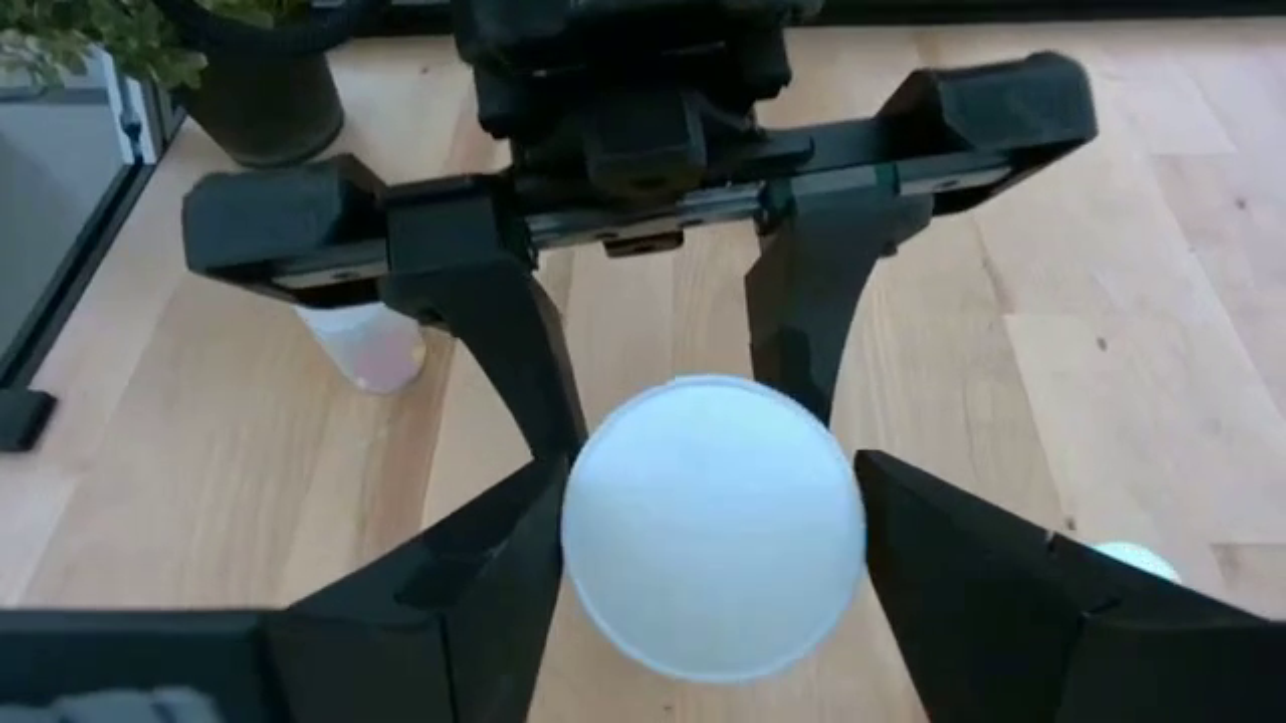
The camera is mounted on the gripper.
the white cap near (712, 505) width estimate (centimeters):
4.5
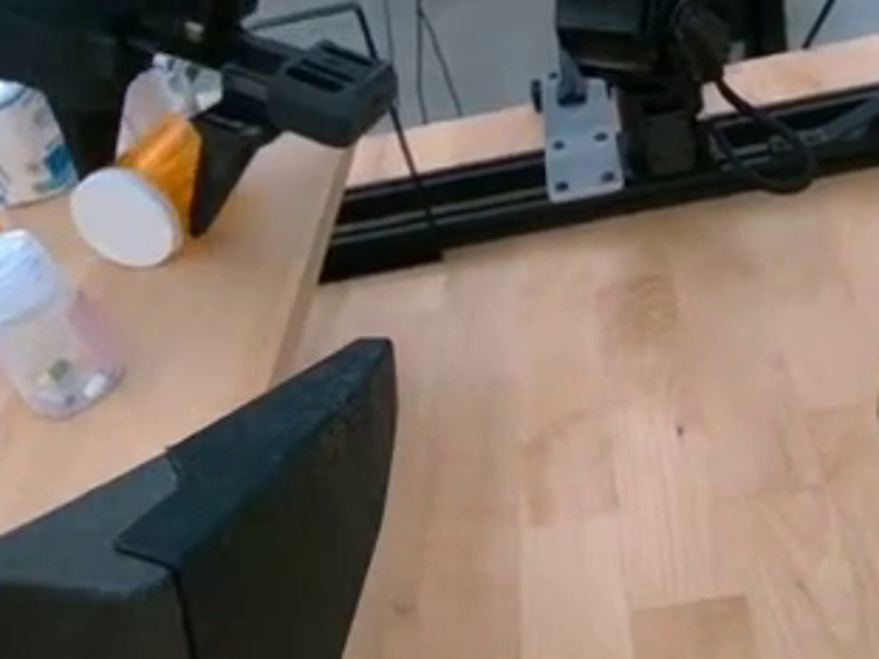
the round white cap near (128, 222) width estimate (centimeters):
4.5
